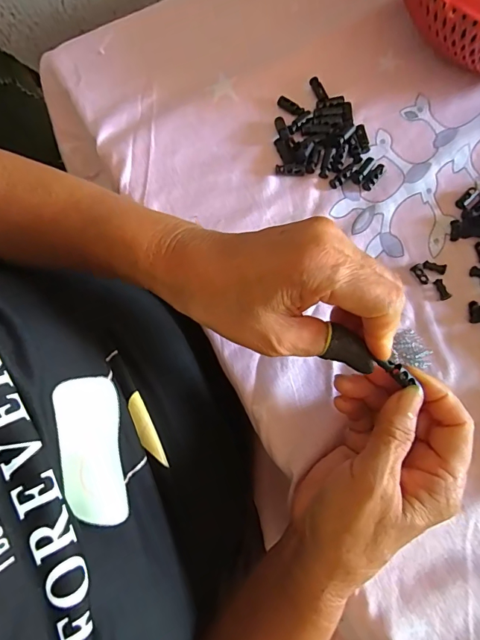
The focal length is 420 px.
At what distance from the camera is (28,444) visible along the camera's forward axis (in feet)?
0.617

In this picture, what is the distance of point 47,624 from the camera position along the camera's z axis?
0.175m

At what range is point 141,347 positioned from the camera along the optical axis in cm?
28.2

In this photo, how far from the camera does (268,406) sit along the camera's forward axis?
300mm

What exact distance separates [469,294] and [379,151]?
0.469 feet

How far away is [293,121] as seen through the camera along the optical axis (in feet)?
1.195

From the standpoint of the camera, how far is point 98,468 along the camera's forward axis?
8.86 inches

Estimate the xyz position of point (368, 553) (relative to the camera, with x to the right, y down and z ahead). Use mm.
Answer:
(68, 123, 220)

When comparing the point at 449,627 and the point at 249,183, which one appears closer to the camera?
the point at 449,627

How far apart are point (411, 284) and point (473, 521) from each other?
169 mm

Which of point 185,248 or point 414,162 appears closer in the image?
point 185,248

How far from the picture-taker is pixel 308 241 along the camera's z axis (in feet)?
0.655

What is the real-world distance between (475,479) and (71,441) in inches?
10.27

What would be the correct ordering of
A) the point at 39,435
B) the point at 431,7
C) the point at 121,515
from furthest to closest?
the point at 431,7 > the point at 121,515 > the point at 39,435

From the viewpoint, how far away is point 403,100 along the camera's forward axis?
372mm

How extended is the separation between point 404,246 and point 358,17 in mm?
241

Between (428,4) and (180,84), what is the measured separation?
211mm

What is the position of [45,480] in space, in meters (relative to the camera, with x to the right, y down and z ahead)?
(-0.087, 0.072, 0.187)

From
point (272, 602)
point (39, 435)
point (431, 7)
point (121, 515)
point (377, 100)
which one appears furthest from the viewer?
point (377, 100)

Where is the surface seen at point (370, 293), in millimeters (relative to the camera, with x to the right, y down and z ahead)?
(62, -13, 198)

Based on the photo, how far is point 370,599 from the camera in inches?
10.49

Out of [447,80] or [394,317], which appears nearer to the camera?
[394,317]

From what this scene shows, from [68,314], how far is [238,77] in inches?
10.64
